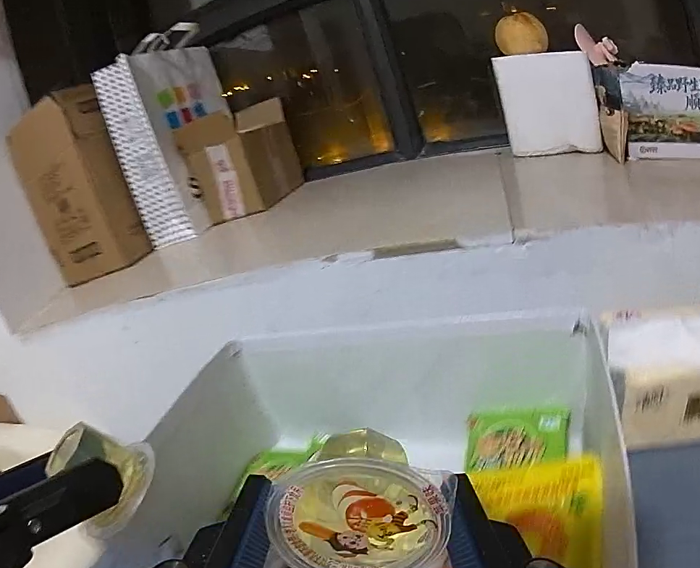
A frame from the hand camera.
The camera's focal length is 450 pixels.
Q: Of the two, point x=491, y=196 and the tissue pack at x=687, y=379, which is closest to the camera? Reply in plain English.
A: The nearer one is the tissue pack at x=687, y=379.
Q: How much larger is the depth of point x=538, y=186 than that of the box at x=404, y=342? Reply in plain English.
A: Point x=538, y=186 is 8.3 inches farther back.
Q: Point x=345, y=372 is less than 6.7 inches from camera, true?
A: nope
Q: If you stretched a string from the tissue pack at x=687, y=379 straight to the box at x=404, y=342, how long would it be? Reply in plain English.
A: It comes to 8.3 inches.
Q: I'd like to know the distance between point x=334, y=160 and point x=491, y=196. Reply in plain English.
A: That's roughly 21.5 inches.
